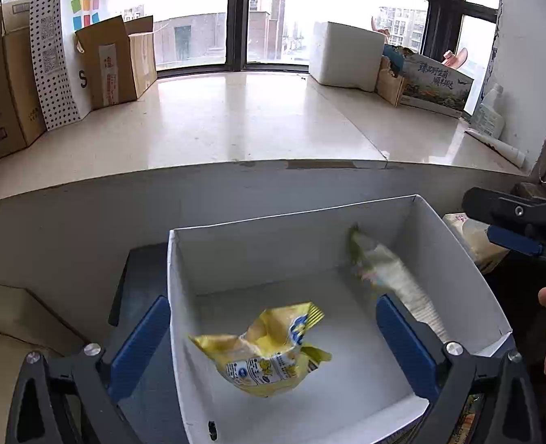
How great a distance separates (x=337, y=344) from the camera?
0.254m

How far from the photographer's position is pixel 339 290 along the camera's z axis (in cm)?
30.4

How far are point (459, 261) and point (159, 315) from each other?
282 mm

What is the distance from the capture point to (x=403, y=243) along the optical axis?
30.7cm

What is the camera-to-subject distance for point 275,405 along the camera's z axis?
203 millimetres

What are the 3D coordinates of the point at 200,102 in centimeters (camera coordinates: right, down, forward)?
(-14.0, -23.0, 42.7)

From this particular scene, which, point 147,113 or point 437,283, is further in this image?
point 147,113

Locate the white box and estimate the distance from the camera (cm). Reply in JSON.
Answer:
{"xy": [458, 251], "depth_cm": 21.7}

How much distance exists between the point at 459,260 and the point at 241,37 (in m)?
0.751

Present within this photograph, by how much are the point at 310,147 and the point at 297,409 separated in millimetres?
309

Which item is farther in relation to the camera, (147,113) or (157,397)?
(147,113)

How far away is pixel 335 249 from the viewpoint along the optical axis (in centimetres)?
28.7

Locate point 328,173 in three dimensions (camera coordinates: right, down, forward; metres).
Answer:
(0.070, -0.061, 0.306)

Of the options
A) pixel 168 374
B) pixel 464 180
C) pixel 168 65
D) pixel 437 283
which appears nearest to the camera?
pixel 168 374

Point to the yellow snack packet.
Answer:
[269, 353]

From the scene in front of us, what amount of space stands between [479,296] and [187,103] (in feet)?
1.792

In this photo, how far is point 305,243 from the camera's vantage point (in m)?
0.264

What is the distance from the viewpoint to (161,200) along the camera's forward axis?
28.9 cm

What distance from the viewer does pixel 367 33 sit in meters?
0.460
